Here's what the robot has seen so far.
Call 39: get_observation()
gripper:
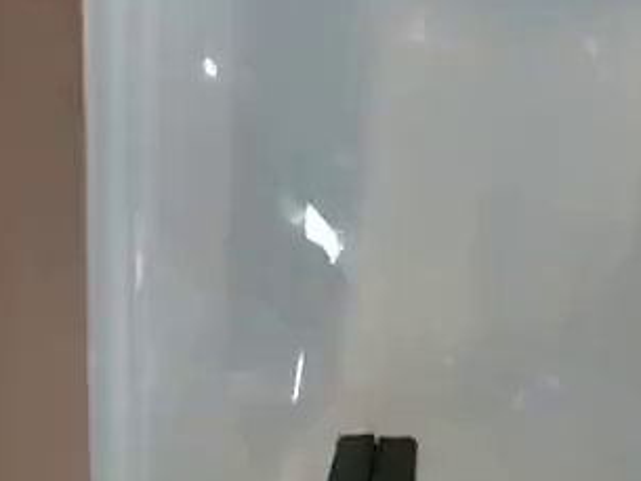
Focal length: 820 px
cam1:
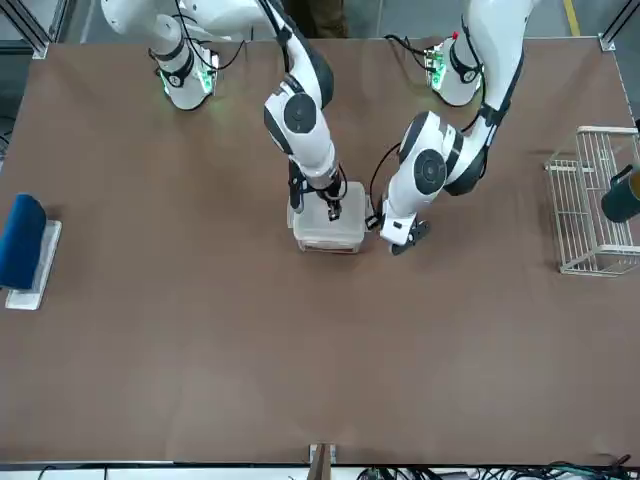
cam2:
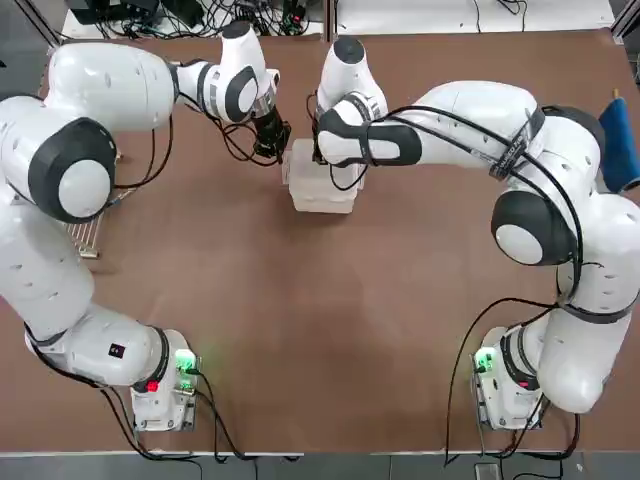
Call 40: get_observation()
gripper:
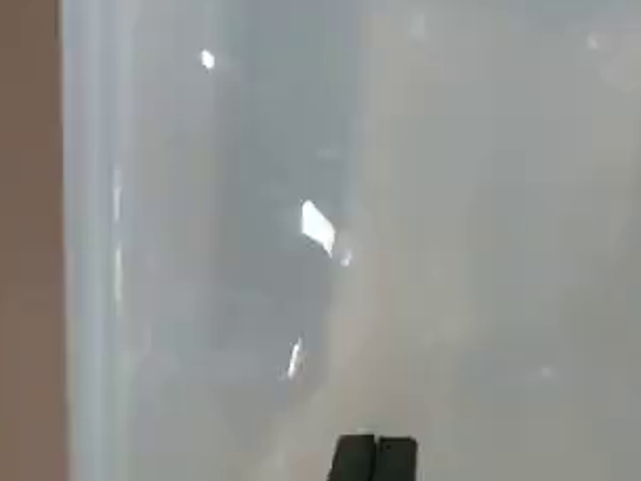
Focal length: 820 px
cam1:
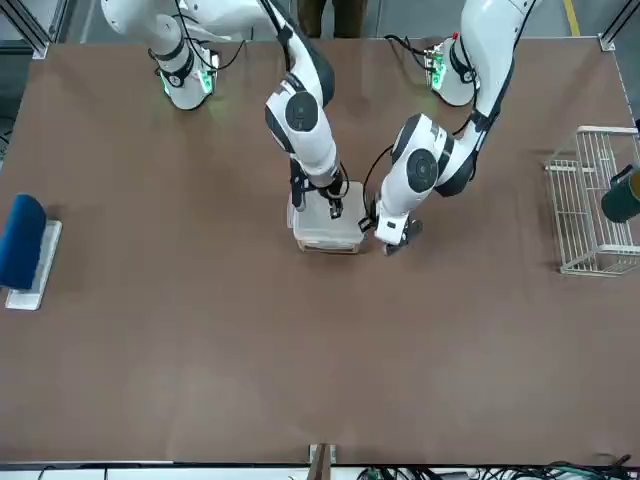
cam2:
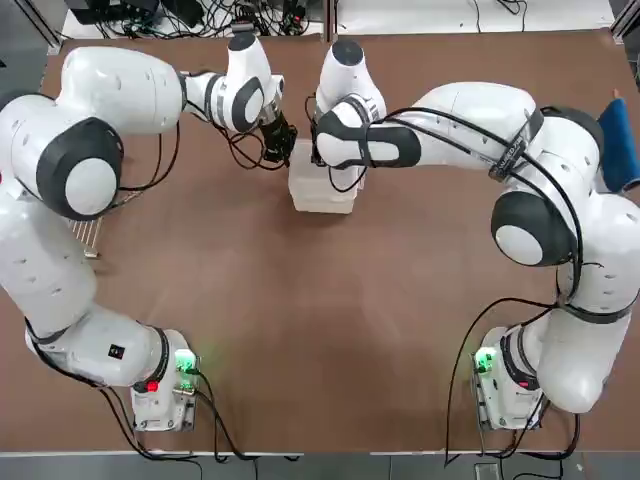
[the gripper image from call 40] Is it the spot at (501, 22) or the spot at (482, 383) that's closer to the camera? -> The spot at (501, 22).
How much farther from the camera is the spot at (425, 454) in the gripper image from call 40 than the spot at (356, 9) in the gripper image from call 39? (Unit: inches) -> 2.4 inches.
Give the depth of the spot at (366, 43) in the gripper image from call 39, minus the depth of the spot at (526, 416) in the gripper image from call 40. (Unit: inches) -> -1.8 inches.
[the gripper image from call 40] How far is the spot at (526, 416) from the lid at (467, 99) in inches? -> 4.7 inches.
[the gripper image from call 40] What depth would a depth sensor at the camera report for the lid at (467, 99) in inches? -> 9.9 inches.
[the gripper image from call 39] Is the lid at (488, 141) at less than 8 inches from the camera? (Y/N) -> N.
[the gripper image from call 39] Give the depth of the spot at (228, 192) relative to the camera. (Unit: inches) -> 10.6 inches.
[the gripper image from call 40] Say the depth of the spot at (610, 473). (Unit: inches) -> 11.8 inches.
